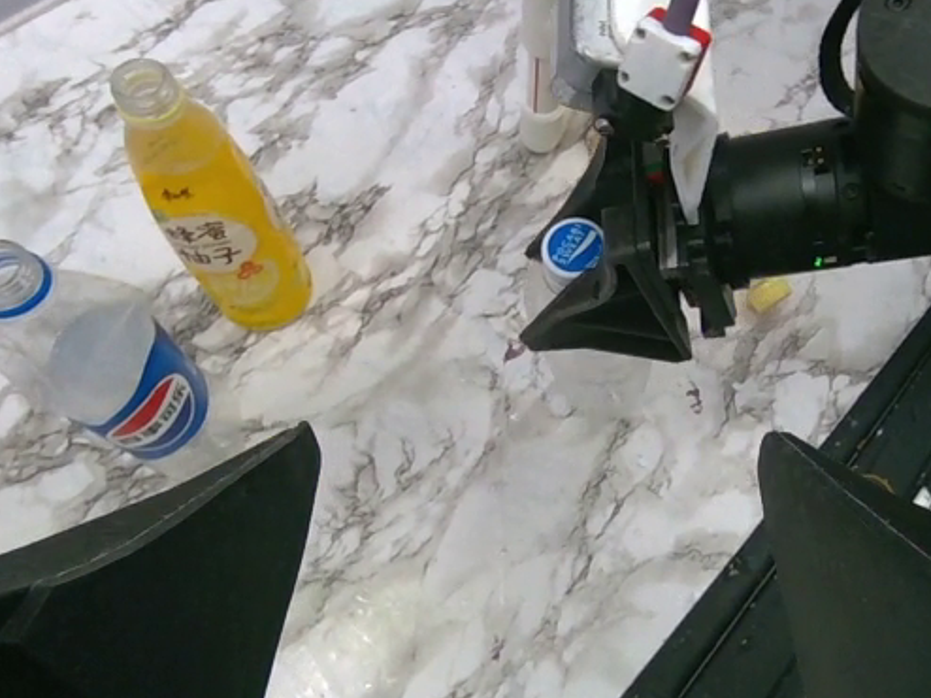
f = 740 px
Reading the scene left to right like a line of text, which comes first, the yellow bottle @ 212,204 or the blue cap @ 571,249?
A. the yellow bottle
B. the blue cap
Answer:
A
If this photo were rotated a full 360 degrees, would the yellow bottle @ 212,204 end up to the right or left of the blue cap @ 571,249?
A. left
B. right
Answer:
A
